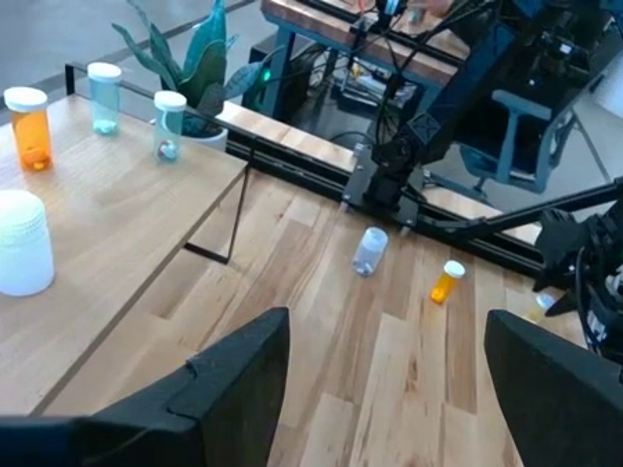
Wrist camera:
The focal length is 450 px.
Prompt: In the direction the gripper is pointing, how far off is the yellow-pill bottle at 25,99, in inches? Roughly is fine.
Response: Approx. 10 inches.

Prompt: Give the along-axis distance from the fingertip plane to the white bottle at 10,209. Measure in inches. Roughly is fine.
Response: Roughly 6 inches ahead of the tips.

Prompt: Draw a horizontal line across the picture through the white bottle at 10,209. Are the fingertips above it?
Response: No.

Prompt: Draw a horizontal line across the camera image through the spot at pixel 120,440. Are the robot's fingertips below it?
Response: No.

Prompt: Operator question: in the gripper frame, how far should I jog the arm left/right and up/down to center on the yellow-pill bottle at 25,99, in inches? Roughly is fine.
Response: Go 10 inches to the left and 2 inches up.

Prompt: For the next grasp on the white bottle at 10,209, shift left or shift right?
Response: left

